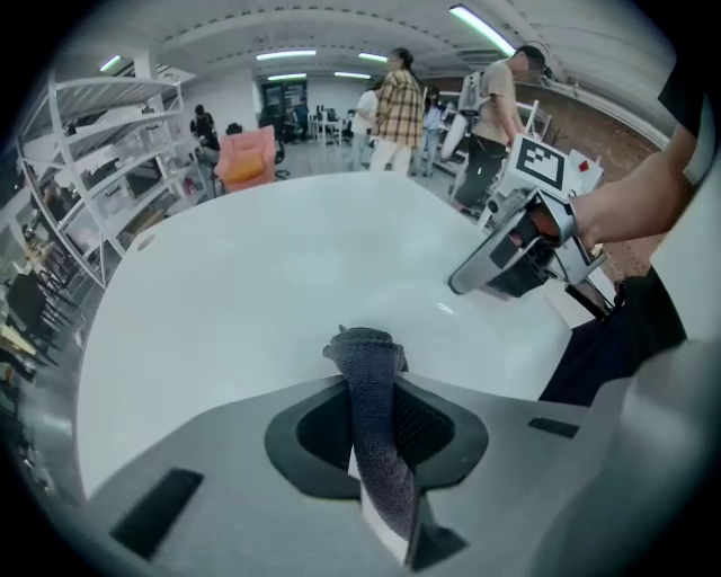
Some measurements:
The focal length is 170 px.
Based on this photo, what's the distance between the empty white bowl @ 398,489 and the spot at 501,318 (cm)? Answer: Can't see any empty white bowl
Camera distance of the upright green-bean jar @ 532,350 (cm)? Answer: No upright green-bean jar in this image
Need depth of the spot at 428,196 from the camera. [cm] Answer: Around 39.6cm
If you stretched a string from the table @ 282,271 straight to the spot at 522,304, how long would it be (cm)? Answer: Around 35.9cm
